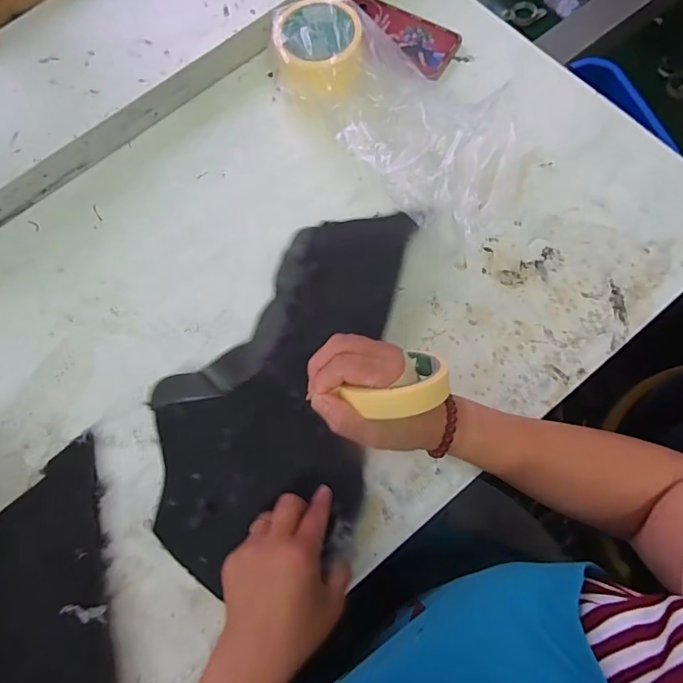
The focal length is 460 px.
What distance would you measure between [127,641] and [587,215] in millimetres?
608

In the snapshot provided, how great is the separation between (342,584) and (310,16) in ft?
1.882

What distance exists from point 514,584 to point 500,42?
0.594m

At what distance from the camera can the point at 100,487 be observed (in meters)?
0.433

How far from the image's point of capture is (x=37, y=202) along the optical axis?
0.536 meters

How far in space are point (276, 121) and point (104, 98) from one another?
19.9 centimetres

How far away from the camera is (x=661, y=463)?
0.352m

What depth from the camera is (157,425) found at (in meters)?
0.429

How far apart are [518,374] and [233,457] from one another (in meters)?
0.285

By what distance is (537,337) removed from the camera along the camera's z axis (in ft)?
1.495

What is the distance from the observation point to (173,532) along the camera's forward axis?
0.413 m

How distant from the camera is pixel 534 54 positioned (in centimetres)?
54.8

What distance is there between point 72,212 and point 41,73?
0.176m

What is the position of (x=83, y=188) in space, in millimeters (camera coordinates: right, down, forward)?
(-303, -179, 534)

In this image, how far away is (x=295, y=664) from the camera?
321 millimetres

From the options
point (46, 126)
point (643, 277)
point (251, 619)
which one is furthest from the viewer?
point (46, 126)

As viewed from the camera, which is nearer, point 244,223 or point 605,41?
point 244,223

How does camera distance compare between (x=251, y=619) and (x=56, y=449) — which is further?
(x=56, y=449)

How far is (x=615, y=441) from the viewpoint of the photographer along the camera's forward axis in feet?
1.207

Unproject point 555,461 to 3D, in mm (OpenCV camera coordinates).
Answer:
(170, 95, 363)

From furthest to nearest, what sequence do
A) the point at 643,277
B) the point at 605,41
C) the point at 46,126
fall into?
the point at 605,41
the point at 46,126
the point at 643,277

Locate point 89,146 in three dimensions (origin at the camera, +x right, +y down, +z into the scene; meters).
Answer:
(-0.291, -0.225, 0.525)

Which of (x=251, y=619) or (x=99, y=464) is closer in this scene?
(x=251, y=619)
